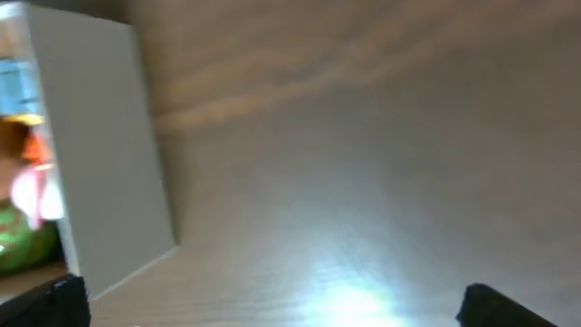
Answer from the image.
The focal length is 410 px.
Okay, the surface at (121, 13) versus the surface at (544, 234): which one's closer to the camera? surface at (544, 234)
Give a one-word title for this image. Tabletop
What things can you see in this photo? A grey-sided open box with colourful items in it, a brown wood-grain surface, a bright reflection and two dark gripper tips.
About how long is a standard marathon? A marathon is about 42 kilometres, or 26 miles, long.
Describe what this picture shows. A blurry view of a brown wooden surface with part of a box of colourful things at the left and dark gripper tips at the bottom corners.
